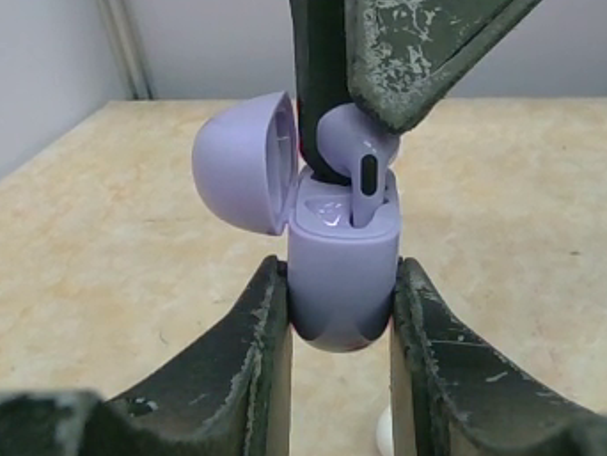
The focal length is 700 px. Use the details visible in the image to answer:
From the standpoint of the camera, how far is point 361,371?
1.460 feet

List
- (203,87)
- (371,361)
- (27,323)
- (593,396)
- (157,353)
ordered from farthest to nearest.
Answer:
(203,87) → (27,323) → (157,353) → (371,361) → (593,396)

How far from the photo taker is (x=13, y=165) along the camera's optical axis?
2.692 feet

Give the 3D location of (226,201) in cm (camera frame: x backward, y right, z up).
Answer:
(-12.0, -1.3, 0.5)

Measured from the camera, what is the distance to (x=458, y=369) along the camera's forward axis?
0.09 metres

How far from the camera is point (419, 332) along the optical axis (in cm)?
10.3

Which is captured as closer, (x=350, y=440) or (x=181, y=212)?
(x=350, y=440)

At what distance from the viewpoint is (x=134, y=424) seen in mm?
42

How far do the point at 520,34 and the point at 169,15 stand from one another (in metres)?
0.46

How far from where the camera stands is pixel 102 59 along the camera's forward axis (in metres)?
0.94

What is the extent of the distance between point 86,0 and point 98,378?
23.57 inches

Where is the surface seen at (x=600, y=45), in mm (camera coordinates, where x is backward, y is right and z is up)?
(-729, 325, 199)

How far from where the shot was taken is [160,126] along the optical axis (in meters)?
0.85

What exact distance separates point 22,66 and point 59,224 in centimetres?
25.0

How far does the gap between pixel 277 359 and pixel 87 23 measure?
89.8 cm

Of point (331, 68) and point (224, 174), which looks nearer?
point (224, 174)

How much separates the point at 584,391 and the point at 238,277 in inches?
10.64

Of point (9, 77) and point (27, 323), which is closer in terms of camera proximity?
point (27, 323)

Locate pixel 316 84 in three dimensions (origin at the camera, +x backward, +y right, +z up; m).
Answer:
(-0.143, 0.003, 0.030)

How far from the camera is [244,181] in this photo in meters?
0.12

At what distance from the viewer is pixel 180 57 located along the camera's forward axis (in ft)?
3.11

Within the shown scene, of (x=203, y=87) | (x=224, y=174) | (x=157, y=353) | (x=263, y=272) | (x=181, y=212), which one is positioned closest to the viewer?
(x=224, y=174)

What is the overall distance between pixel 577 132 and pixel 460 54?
1.913ft
